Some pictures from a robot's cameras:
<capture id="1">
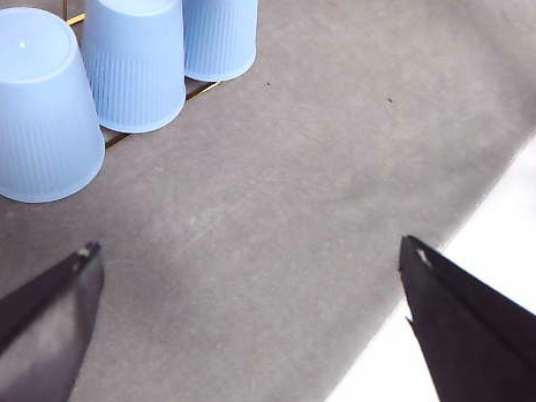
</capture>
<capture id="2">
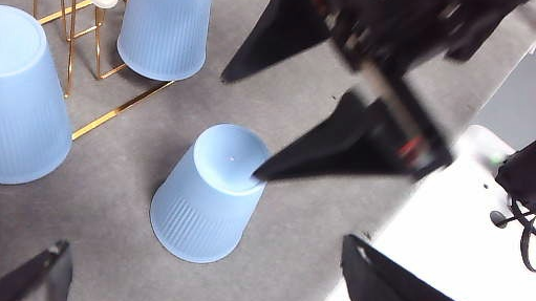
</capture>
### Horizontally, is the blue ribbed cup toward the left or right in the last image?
left

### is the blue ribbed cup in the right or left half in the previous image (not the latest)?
left

